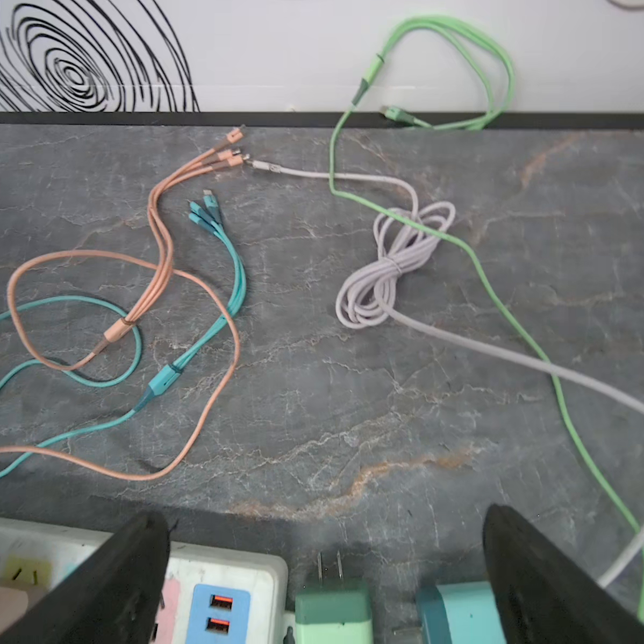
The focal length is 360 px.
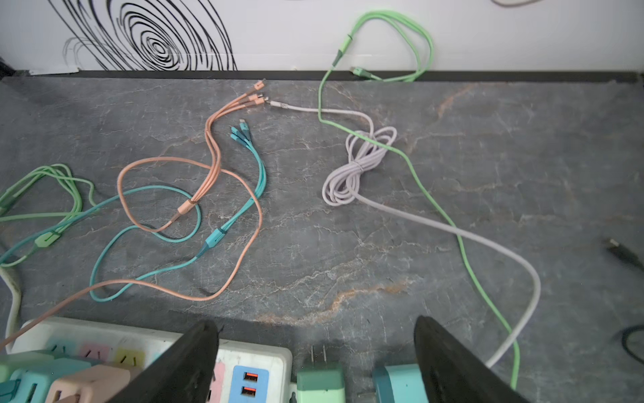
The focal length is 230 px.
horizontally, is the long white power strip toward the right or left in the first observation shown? left
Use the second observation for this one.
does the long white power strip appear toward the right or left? left
